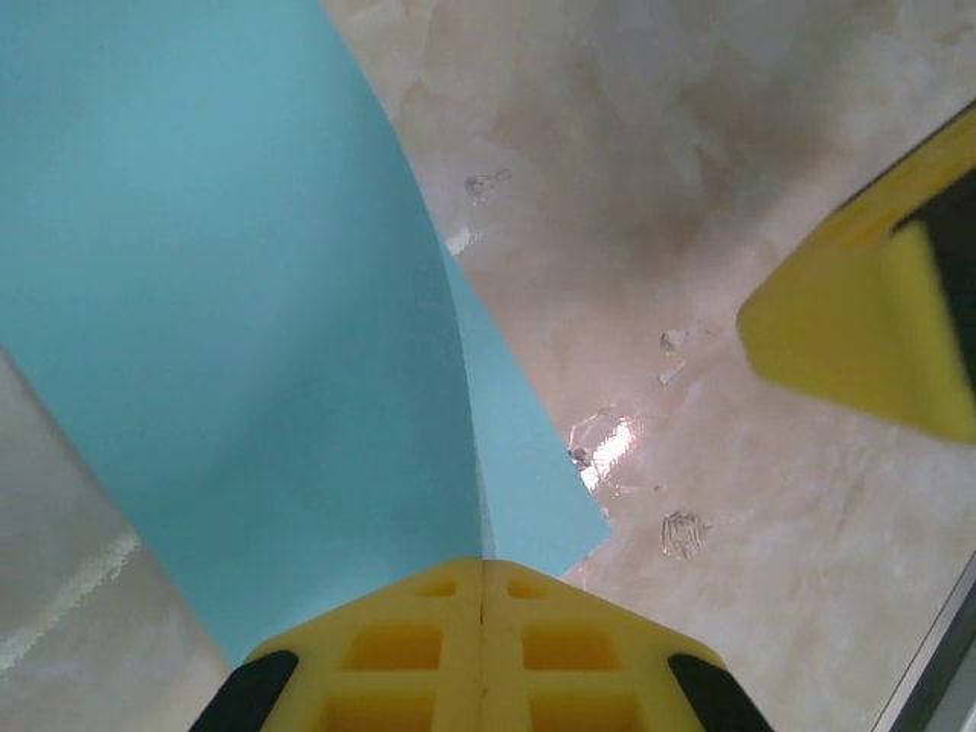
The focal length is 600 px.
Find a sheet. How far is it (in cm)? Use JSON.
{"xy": [229, 305], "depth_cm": 13.8}
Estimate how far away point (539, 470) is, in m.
0.16
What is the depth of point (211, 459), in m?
0.14
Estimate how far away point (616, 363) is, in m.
0.17
